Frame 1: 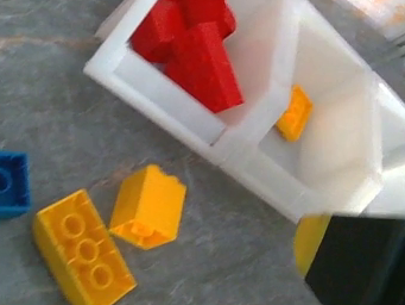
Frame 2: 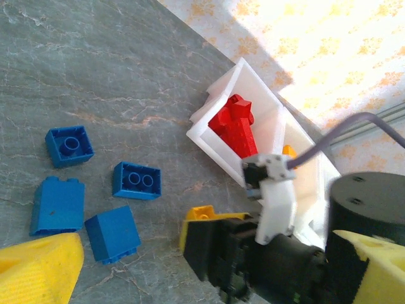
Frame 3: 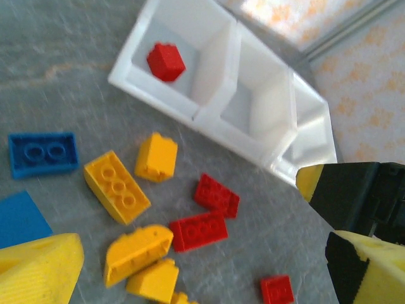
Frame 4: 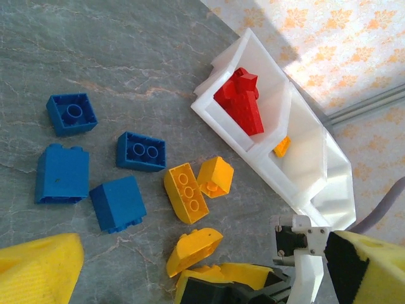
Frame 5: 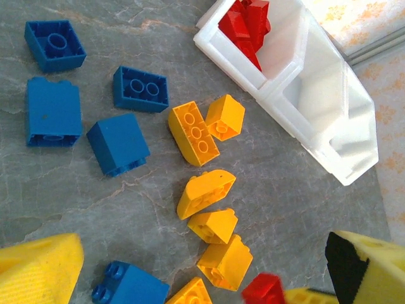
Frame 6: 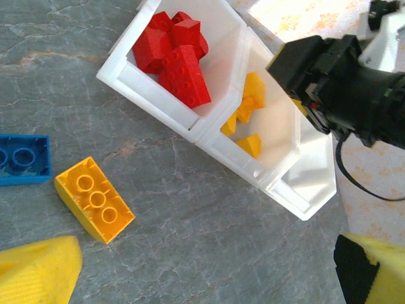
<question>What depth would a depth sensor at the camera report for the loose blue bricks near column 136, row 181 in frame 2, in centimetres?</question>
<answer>26.7 centimetres, roughly.</answer>
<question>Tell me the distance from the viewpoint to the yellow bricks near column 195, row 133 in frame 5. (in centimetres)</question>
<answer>Somewhere near 26.3 centimetres.</answer>
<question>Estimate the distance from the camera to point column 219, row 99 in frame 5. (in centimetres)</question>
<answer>I'd say 29.7 centimetres.</answer>
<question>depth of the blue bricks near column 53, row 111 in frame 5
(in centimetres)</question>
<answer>Estimated at 17.0 centimetres.</answer>
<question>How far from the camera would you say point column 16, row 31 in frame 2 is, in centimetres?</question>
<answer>Its depth is about 26.0 centimetres.</answer>
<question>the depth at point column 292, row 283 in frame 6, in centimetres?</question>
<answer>I'd estimate 38.4 centimetres.</answer>
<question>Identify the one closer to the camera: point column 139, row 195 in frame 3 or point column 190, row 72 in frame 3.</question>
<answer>Point column 139, row 195 in frame 3 sits closer.</answer>
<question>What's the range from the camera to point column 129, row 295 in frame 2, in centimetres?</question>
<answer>Roughly 23.4 centimetres.</answer>
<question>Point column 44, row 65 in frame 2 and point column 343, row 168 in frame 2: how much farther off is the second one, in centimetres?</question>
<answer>Around 54.1 centimetres, I think.</answer>
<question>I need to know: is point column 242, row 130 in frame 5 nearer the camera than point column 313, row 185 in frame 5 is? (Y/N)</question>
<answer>Y.</answer>
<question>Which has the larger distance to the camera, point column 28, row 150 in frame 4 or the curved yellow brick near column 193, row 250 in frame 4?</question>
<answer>the curved yellow brick near column 193, row 250 in frame 4</answer>
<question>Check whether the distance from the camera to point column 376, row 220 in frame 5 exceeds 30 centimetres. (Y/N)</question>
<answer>Y.</answer>
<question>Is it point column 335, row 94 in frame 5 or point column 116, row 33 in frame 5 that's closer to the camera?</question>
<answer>Point column 116, row 33 in frame 5 is closer.</answer>
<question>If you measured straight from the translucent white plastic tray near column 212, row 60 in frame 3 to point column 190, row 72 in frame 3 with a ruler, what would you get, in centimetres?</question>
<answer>About 4.6 centimetres, straight-line.</answer>
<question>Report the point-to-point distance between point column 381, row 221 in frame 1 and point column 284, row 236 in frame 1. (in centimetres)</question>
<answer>Just about 21.2 centimetres.</answer>
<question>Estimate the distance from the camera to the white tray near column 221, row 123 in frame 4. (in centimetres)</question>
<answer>About 34.0 centimetres from the camera.</answer>
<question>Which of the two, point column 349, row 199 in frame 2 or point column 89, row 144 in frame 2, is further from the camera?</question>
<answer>Point column 89, row 144 in frame 2.</answer>
